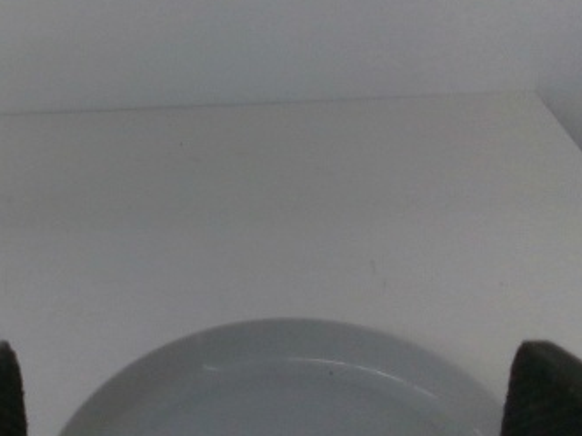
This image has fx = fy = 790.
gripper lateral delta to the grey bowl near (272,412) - 0.015 meters to the right
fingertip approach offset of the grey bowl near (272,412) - 0.189 meters
